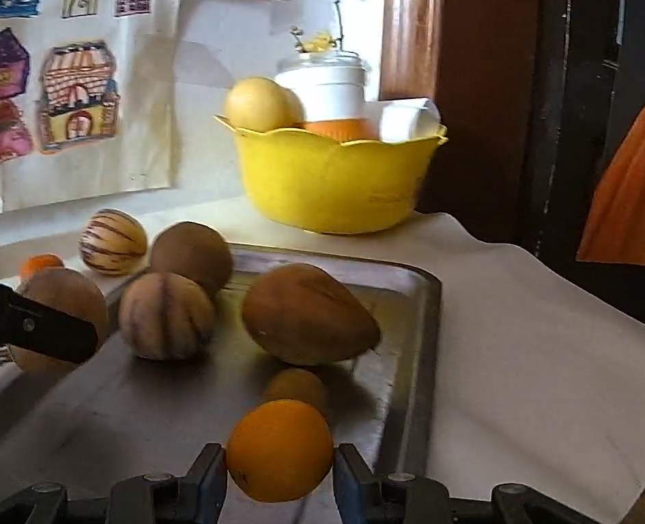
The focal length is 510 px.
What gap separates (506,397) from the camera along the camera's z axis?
255 mm

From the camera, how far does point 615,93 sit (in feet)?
2.115

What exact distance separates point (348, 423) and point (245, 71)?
422 millimetres

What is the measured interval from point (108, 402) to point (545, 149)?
64.4cm

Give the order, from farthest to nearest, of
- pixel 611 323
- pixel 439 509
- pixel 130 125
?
pixel 130 125
pixel 611 323
pixel 439 509

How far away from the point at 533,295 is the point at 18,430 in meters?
0.362

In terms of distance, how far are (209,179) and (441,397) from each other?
377 millimetres

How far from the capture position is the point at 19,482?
0.551 feet

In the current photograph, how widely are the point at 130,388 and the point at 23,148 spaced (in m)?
0.288

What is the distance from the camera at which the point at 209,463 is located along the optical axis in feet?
0.362

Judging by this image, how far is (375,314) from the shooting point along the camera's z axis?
32.6cm

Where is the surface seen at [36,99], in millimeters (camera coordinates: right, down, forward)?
(-250, -156, 392)

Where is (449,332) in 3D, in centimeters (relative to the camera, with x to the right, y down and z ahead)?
(8.1, 4.3, 31.7)

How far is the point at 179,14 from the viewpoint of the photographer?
1.497ft

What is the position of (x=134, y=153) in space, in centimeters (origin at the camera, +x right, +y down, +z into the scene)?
(-18.2, -11.1, 47.4)

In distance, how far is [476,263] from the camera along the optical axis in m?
0.429

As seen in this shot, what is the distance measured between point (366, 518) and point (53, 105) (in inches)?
17.62

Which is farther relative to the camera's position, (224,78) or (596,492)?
(224,78)

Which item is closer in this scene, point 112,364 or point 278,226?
point 112,364

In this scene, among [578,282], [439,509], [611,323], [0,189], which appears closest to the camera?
[439,509]

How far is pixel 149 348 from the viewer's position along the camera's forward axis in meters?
0.250

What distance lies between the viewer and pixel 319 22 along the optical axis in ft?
1.757

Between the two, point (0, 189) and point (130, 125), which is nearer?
point (0, 189)
